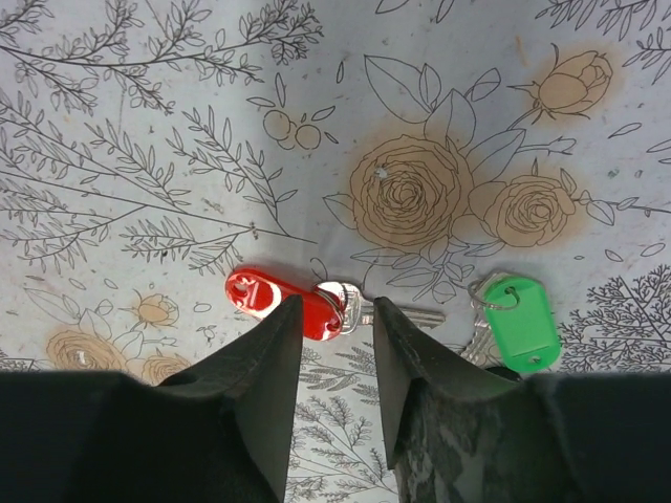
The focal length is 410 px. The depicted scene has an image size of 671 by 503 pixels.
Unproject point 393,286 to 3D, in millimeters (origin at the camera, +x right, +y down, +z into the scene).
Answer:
(21, 11, 155)

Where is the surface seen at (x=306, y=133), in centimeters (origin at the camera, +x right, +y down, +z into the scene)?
(-1.0, -3.9, 13.0)

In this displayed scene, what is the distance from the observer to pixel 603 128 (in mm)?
120

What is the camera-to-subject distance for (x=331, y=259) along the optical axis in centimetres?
15.2

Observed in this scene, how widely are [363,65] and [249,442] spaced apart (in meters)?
0.103

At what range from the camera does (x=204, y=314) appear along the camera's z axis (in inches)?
6.78

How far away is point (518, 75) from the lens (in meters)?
0.115

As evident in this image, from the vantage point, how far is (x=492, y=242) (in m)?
0.142

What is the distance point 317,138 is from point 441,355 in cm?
7.7

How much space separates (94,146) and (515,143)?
0.138 m

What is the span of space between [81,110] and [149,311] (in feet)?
0.271

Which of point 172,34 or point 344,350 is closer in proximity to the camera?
point 172,34

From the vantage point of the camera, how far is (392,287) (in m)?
0.155

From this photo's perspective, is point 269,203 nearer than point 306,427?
Yes

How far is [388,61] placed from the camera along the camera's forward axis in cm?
11.7

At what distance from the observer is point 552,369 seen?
0.167 m

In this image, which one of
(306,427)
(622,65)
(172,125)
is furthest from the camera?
(306,427)

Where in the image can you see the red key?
(275, 297)
